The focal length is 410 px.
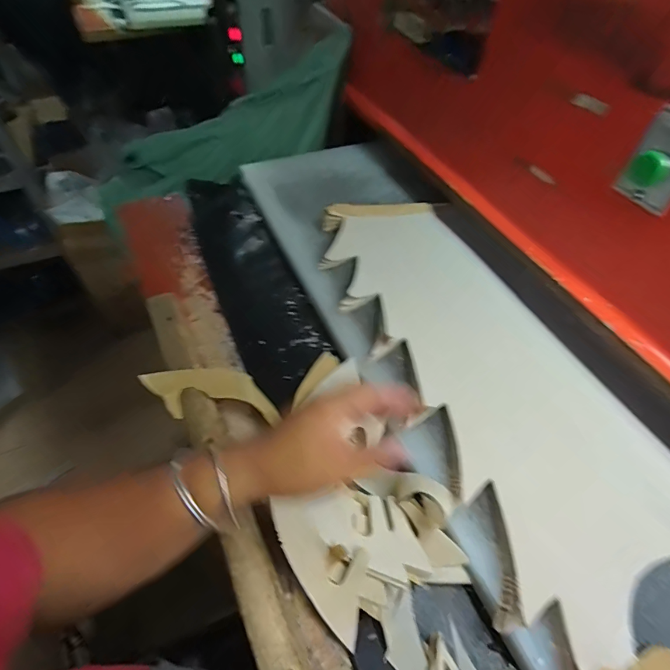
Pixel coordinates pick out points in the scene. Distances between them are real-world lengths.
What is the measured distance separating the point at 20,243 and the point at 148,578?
5.573ft

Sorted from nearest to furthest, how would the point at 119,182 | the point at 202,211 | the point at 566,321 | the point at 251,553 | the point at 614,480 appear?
the point at 251,553 → the point at 614,480 → the point at 566,321 → the point at 202,211 → the point at 119,182

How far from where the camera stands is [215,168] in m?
0.98

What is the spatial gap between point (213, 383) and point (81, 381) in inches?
48.85

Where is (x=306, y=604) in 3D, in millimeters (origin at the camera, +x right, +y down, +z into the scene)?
(-28, 264, 405)

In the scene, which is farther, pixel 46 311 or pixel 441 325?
pixel 46 311

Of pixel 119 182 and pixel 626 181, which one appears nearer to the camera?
pixel 626 181

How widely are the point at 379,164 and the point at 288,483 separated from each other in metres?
0.71

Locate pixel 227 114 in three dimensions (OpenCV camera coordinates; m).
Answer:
(-0.245, -0.500, 0.940)

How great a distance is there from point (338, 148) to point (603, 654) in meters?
0.88

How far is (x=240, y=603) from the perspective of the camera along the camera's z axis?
1.203 feet

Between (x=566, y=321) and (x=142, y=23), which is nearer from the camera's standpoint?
(x=566, y=321)

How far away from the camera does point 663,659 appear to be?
364 millimetres

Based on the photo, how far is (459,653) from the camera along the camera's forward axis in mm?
397

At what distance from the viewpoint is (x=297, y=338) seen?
623mm

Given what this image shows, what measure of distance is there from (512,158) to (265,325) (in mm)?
450

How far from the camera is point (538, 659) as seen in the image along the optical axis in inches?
14.46

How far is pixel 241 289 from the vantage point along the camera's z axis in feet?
2.21

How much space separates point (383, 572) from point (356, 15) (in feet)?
3.54

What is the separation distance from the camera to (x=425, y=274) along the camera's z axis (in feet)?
2.31

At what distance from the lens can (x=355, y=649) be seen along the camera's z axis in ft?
1.24

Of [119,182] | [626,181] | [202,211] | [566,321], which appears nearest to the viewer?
[626,181]

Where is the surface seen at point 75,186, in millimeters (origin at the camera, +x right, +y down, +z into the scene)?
(-958, -548, 1529)
